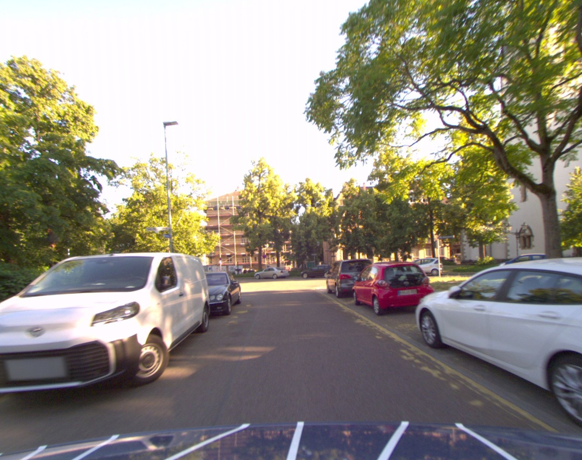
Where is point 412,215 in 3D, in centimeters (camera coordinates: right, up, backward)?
(1268, 136, -3212)

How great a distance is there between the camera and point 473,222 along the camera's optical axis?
27.8 m

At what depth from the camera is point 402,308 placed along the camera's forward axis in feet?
26.0

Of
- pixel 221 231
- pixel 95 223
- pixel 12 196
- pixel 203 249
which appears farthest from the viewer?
pixel 221 231

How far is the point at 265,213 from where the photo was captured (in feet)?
154

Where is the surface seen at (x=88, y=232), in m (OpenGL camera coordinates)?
(-10.58, -0.20, -16.59)

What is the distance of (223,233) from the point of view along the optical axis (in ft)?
216

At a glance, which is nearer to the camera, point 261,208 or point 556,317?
point 556,317

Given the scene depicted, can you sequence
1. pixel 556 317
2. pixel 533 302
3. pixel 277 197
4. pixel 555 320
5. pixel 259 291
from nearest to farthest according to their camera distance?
pixel 555 320 → pixel 556 317 → pixel 533 302 → pixel 259 291 → pixel 277 197

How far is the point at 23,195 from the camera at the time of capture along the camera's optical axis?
11.5m

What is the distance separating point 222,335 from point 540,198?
12495 mm

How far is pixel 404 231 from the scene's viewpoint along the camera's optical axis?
32635 mm

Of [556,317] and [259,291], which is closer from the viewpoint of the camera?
[556,317]

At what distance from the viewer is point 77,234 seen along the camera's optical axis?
657 inches

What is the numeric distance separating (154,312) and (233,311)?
7102 millimetres

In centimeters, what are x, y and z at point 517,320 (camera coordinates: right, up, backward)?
(249, -99, -321)

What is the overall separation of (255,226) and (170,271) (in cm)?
3935

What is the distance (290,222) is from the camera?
46361 mm

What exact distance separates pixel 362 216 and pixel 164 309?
36.3 metres

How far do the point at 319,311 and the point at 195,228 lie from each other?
1872 cm

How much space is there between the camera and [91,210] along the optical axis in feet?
49.6

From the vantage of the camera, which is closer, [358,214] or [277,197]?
[358,214]

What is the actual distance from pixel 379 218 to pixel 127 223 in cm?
3799
